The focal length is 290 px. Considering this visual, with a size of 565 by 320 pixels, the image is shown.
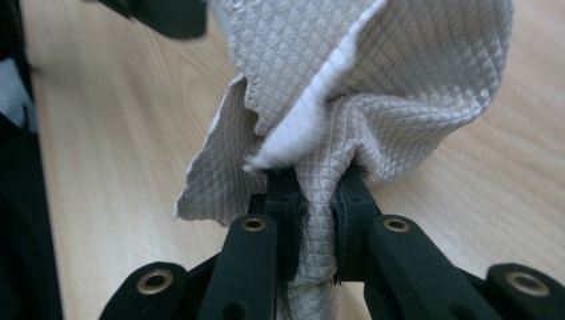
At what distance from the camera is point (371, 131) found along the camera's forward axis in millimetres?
93

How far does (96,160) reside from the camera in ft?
0.674

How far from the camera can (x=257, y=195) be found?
0.099 metres

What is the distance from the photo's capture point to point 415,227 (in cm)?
7.0

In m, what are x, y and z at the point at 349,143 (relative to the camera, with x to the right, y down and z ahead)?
(0.020, -0.005, 0.086)

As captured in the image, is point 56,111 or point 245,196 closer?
point 245,196

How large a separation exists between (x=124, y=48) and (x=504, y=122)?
0.932 ft

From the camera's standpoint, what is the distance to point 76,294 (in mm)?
166

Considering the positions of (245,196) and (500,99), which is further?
(500,99)

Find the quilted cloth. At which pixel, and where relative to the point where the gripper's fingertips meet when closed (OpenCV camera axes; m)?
[373, 80], offset (0.018, -0.032, -0.028)

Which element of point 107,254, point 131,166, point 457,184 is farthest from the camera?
point 131,166

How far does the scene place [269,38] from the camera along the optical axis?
0.074 m

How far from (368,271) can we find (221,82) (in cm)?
17.2

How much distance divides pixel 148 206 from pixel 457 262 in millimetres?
170

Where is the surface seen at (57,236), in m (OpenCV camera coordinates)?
(-0.145, 0.049, 0.186)

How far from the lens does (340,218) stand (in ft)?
0.258

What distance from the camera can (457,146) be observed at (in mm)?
150

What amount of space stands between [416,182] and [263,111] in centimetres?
10.1
